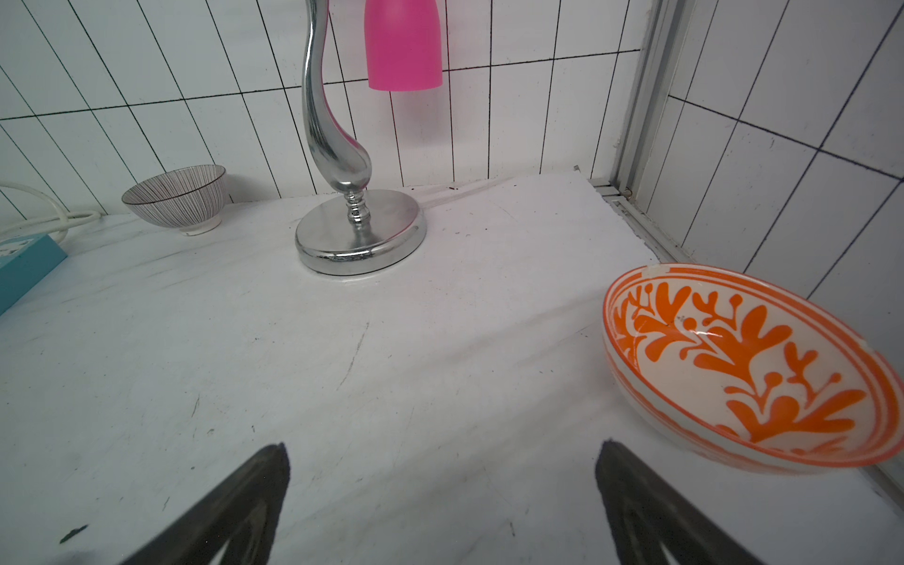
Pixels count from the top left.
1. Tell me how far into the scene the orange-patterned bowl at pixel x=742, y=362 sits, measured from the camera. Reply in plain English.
Looks like 19 centimeters.
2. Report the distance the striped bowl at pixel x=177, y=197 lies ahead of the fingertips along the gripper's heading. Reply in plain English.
Roughly 29 centimeters ahead of the tips.
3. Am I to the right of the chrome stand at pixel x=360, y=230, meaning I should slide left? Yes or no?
Yes.
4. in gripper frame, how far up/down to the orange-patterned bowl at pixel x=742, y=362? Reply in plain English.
You'd move 4 centimeters down.
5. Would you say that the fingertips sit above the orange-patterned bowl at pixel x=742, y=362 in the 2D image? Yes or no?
No.
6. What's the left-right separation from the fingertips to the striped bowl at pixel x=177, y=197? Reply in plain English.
30 centimeters to the left.
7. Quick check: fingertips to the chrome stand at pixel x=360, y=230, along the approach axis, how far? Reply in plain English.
27 centimeters.
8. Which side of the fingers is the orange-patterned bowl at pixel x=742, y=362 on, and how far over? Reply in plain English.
My estimate is 18 centimeters to the right.
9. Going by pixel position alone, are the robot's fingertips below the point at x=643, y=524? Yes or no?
No.
